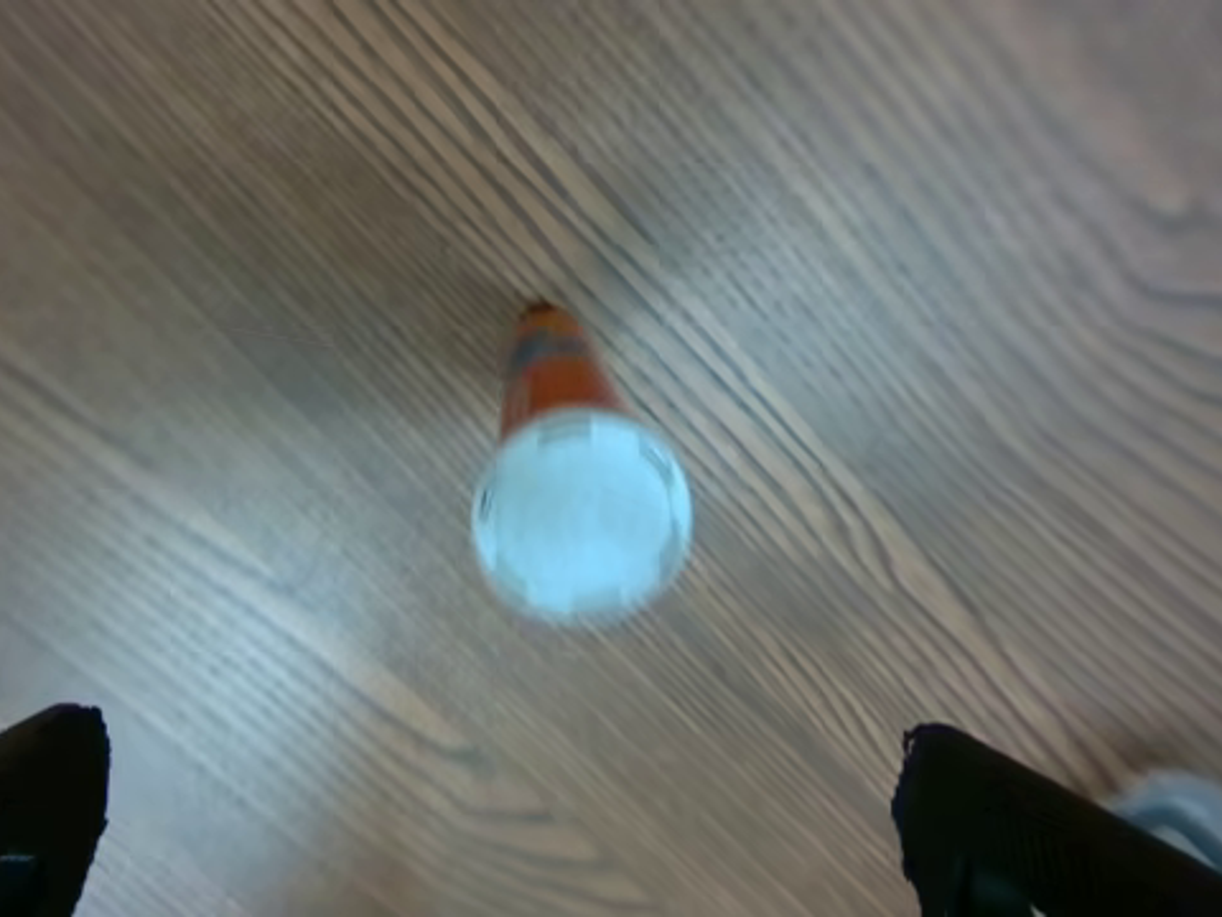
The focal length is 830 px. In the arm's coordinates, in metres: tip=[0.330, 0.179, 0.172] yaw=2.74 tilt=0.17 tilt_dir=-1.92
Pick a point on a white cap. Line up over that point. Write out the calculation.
White cap: pixel (584, 513)
Where the gripper would land: (503, 415)
Gap right in the image: about 0.013 m
Gap up in the image: about 0.016 m (measured in the arm's xy plane; from this camera angle, the point appears below the landing spot)
Image right, in the arm's axes = (cos(yaw), sin(yaw)) = (cos(2.74), sin(2.74)) = (-0.920, 0.391)
Image up, in the arm's axes = (-sin(yaw), cos(yaw)) = (-0.391, -0.920)
Move = gap right * image right + gap up * image up = 0.013 * (-0.920, 0.391) + 0.016 * (-0.391, -0.920) = (-0.018, -0.010) m
Goal = tip + move = (0.330, 0.179) + (-0.018, -0.010) = (0.312, 0.169) m
Length of the move = sqrt((-0.018)^2 + (-0.010)^2) = 0.021 m
Already lined up (within 0.02 m)? 0.021 >= 0.02, so no
